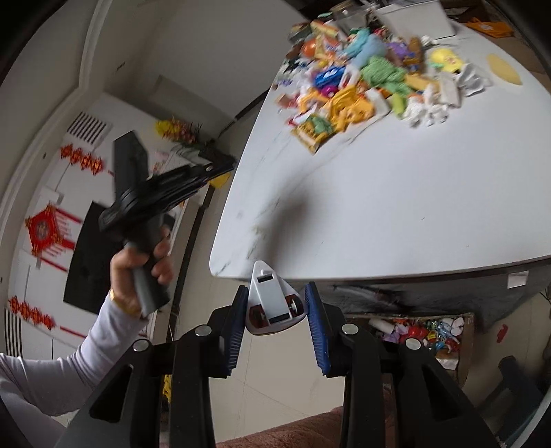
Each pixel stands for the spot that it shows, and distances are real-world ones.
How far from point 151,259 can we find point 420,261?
0.949 feet

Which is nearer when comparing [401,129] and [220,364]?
[220,364]

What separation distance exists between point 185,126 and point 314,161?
2943 mm

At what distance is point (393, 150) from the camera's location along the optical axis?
241 millimetres

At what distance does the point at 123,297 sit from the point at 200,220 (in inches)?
109.71

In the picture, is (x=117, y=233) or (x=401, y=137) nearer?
(x=117, y=233)

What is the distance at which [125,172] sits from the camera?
0.181 m

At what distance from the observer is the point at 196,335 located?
7.8 centimetres

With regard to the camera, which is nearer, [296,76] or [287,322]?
[287,322]

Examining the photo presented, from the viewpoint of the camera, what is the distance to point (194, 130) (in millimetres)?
2625

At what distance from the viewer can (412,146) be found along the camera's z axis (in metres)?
0.220

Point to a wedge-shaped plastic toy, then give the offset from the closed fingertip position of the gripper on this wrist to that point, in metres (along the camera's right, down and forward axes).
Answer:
(274, 302), offset (-0.003, -0.002, -0.017)

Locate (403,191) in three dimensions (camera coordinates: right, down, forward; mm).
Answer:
(148, -56, 215)

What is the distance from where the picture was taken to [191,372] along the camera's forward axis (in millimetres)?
57

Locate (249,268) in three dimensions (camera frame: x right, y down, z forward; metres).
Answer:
(-0.050, 0.053, 0.376)

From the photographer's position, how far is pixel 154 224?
20.5cm

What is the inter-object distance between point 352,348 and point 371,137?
309mm

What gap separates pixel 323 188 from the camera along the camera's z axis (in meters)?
0.315
